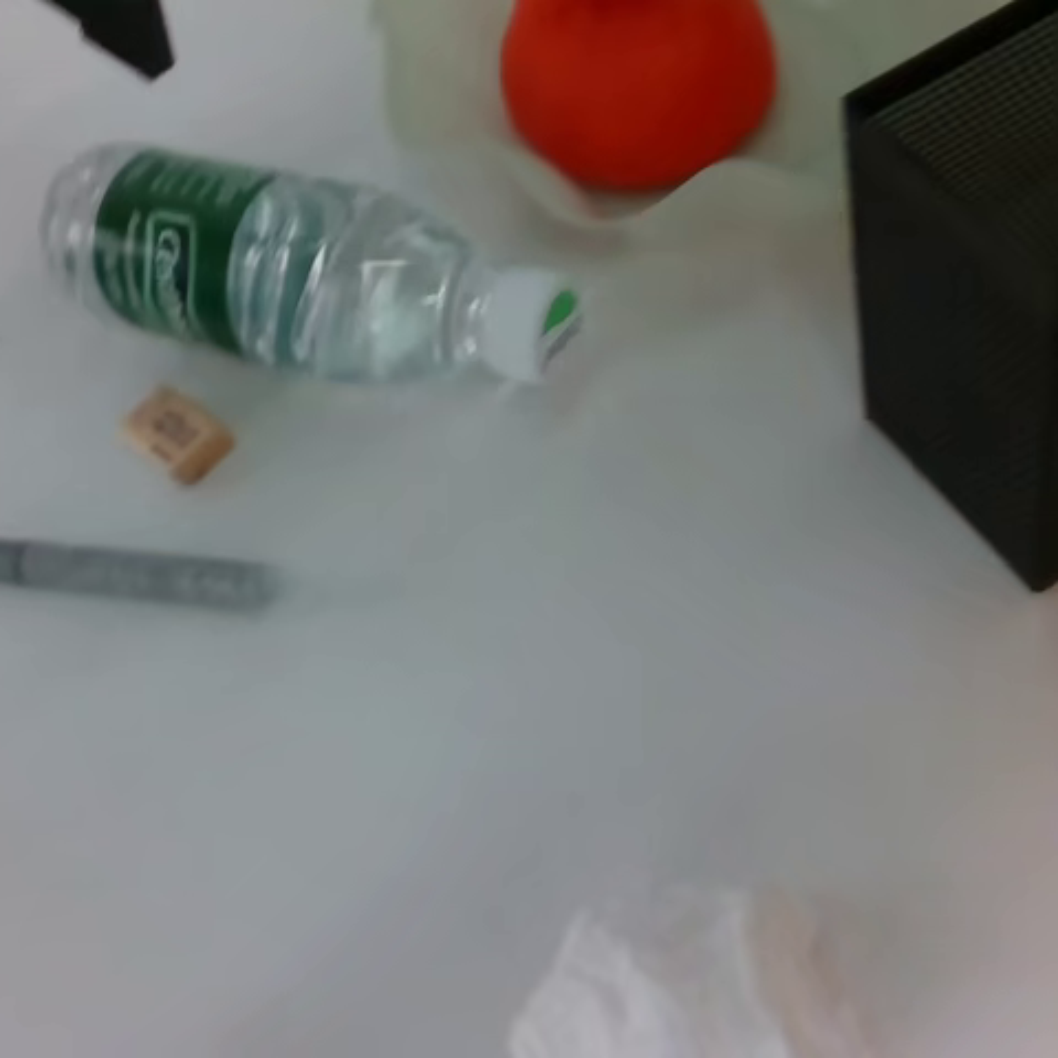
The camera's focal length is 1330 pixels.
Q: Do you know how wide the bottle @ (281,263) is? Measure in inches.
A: 2.2 in
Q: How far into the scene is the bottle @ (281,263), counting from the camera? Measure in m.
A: 0.385 m
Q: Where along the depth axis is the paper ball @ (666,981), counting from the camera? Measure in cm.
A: 30.0 cm
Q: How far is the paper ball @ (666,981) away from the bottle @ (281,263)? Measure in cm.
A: 22.1 cm
